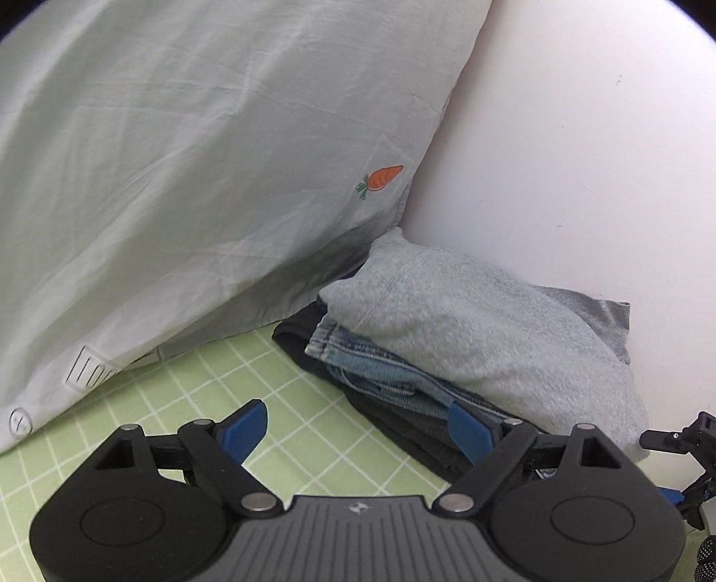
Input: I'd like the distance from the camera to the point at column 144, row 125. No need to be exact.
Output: 15cm or so.
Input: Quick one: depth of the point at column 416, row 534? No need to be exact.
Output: Close to 5cm.
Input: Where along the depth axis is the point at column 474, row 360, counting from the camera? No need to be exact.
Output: Depth: 22cm.
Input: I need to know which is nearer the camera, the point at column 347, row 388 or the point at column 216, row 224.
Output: The point at column 216, row 224 is the nearer one.
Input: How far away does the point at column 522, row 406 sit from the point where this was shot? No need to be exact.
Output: Estimated at 22cm.
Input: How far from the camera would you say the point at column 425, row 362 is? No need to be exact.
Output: It's 23cm away.
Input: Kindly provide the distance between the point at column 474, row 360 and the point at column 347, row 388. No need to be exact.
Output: Around 13cm.
